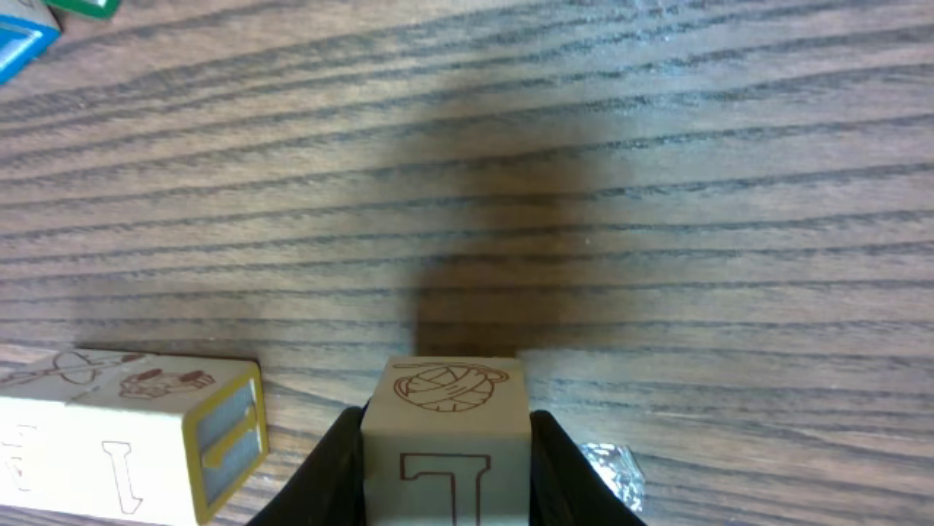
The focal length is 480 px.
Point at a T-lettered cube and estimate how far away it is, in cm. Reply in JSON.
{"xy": [445, 421], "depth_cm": 8.2}
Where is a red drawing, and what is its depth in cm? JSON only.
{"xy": [453, 387], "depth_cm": 9.5}
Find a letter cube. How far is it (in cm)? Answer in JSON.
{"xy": [24, 31], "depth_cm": 11.4}
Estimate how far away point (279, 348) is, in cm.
12.9
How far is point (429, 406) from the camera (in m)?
0.09
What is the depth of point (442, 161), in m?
0.11
